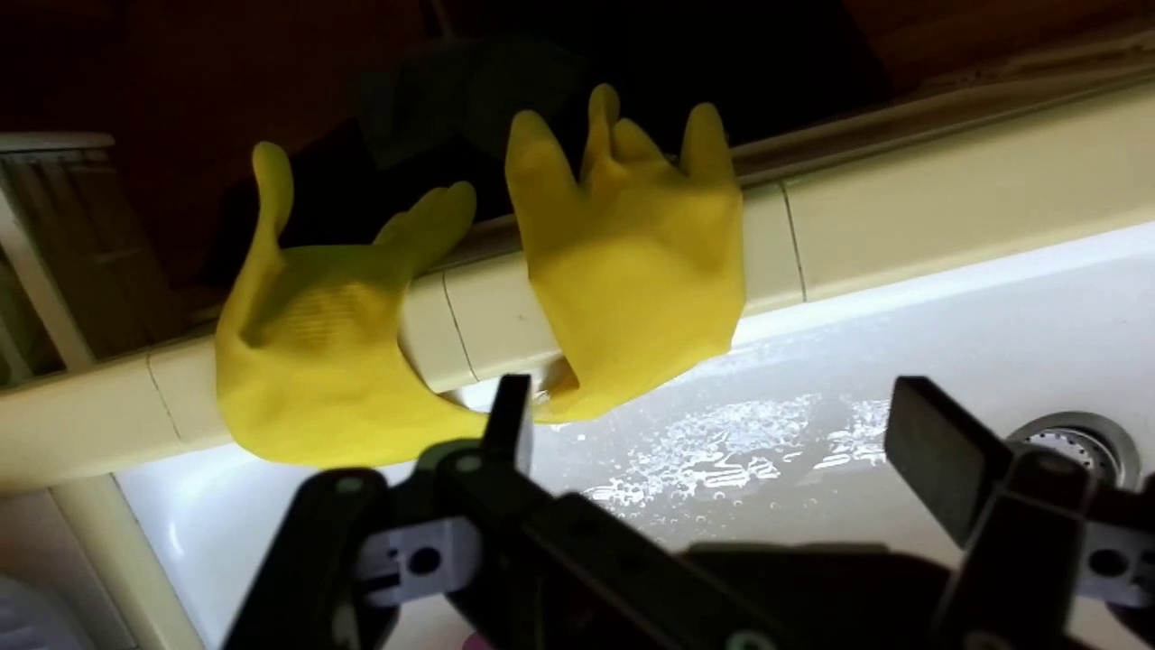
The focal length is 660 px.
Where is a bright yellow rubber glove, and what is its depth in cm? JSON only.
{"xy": [632, 231], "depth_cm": 27.0}
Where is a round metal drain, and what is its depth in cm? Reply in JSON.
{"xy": [1080, 436], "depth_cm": 49.6}
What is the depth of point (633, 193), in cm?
27.6
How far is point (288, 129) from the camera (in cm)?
119.7
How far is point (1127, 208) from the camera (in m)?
0.27
